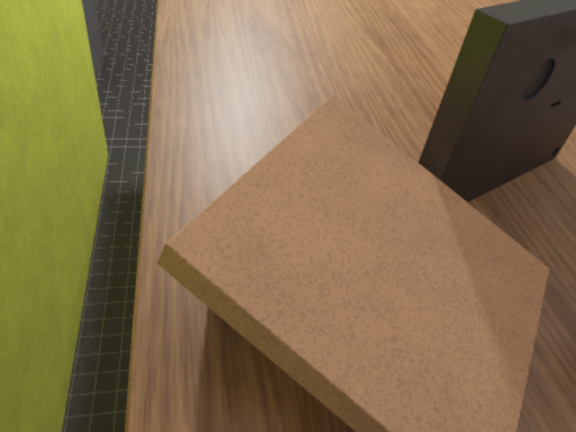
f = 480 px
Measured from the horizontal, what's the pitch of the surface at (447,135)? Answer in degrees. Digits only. 90
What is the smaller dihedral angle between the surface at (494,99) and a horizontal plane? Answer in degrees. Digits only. 90
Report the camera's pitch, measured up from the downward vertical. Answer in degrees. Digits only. 47
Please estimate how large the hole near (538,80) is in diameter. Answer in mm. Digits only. 31
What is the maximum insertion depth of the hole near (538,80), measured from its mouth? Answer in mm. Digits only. 3
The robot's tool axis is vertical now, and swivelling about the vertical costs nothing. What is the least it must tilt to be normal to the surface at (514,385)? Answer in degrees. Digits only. 20
